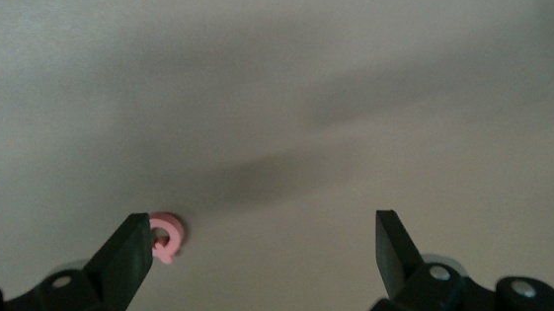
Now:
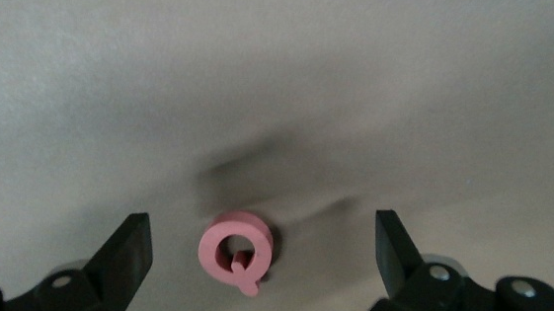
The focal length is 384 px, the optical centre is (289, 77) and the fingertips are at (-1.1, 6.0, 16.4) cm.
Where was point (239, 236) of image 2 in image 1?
[160, 228]
